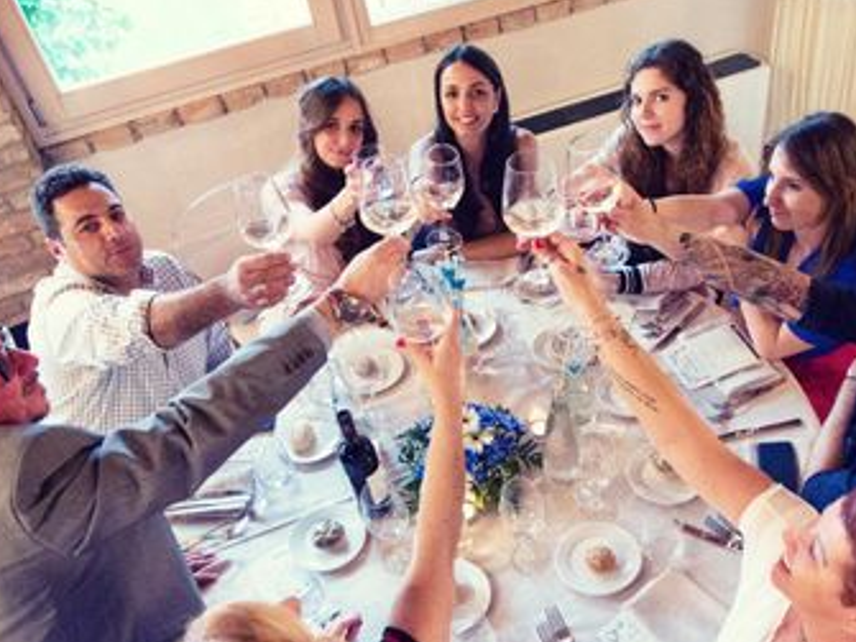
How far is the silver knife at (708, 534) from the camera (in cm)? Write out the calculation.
Edges: (676, 523), (739, 544)
Actual size across the view ≈ 14.3 cm
Size in pixels = √((739 - 676)² + (544 - 523)²) = 66 px
Focal length ≈ 820 px
Depth = focal length · actual size / size in pixels = 820 · 14.3 / 66 = 177.7 cm
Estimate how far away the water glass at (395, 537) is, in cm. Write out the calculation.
Edges: (398, 498), (393, 576)
Actual size across the view ≈ 17.1 cm
Size in pixels = √((398 - 393)² + (576 - 498)²) = 78 px
Depth = focal length · actual size / size in pixels = 820 · 17.1 / 78 = 179.8 cm
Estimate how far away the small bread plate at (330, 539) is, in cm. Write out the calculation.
Edges: (290, 542), (369, 542)
Actual size across the view ≈ 17.3 cm
Size in pixels = 369 - 290 = 79 px
Depth = focal length · actual size / size in pixels = 820 · 17.3 / 79 = 179.6 cm
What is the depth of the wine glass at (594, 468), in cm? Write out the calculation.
Edges: (599, 423), (590, 513)
Actual size across the view ≈ 21.0 cm
Size in pixels = √((599 - 590)² + (513 - 423)²) = 90 px
Depth = focal length · actual size / size in pixels = 820 · 21.0 / 90 = 191.3 cm
